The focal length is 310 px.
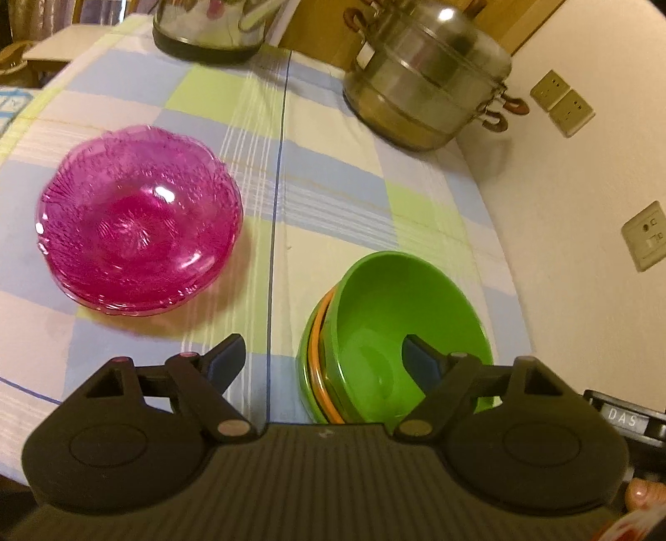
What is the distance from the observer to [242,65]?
0.466 meters

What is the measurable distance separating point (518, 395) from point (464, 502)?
39mm

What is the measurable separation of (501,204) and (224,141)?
0.554 meters

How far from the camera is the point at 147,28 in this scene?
40.7 cm

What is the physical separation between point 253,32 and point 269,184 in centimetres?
29.8

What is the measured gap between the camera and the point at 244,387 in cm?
23.7

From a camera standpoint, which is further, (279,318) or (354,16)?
(354,16)

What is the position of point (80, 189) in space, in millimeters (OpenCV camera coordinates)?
(-218, -65, 207)

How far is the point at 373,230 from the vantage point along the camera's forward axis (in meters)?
0.397

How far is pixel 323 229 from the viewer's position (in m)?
0.360

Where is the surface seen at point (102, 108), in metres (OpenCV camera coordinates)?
(-0.288, -0.199, 0.287)

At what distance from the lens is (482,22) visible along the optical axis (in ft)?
1.591

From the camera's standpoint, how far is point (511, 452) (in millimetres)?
45

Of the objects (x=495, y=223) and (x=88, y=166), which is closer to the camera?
(x=88, y=166)

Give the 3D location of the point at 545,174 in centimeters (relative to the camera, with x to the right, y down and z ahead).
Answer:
(43.6, -17.4, 48.1)

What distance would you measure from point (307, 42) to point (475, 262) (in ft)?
1.890

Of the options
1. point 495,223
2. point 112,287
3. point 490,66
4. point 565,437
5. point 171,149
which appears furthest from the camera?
point 495,223

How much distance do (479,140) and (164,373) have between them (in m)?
0.795

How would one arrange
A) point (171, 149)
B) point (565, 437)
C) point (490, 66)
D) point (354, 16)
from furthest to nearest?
point (354, 16) → point (490, 66) → point (171, 149) → point (565, 437)

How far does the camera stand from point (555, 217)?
0.455 m

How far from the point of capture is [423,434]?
0.186 feet

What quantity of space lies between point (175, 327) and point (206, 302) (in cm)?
3.7

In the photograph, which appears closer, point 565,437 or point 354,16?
point 565,437
